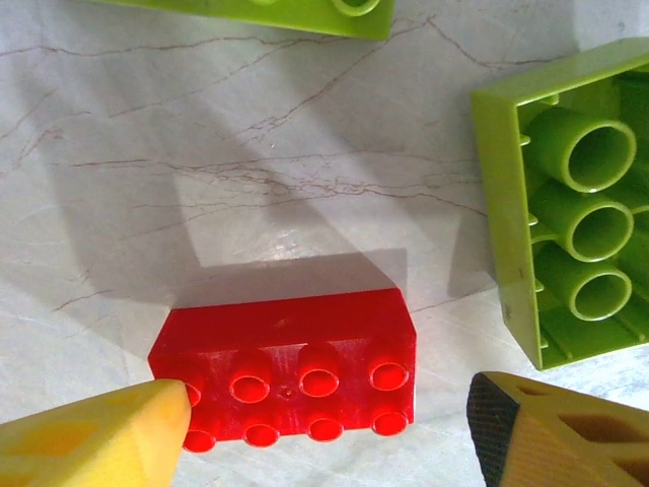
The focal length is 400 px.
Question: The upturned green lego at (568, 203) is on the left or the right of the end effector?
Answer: Right.

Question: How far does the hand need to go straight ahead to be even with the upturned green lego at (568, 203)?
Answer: 7 millimetres.

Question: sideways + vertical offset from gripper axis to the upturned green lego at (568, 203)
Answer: 48 millimetres right, 45 millimetres up.

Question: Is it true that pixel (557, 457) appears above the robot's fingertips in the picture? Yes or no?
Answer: No.

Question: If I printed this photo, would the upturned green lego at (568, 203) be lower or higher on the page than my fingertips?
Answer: Higher.

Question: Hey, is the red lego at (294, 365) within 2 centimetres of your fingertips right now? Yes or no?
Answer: Yes.

